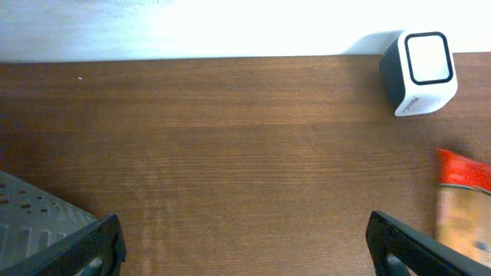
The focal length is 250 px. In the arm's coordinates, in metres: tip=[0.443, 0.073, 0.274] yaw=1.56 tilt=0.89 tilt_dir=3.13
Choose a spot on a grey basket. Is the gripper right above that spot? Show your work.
Grey basket: pixel (40, 218)
Spot straight below the gripper: (243, 246)
Gap right in the picture ≈ -0.179 m
Gap up in the picture ≈ 0.016 m
Picture right, in the arm's axes = (cos(yaw), sin(yaw)) = (cos(1.56), sin(1.56)) = (0.011, 1.000)
Picture up, in the arm's axes = (-sin(yaw), cos(yaw)) = (-1.000, 0.011)
Move = gap right × picture right + gap up × picture up = -0.179 × (0.011, 1.000) + 0.016 × (-1.000, 0.011) = (-0.018, -0.179) m
New position = tip + move = (0.443, 0.073) + (-0.018, -0.179) = (0.425, -0.106) m
Distance to move = √((-0.018)² + (-0.179)²) = 0.180 m
Lined up (within 0.02 m)? 0.180 ≥ 0.02, so no
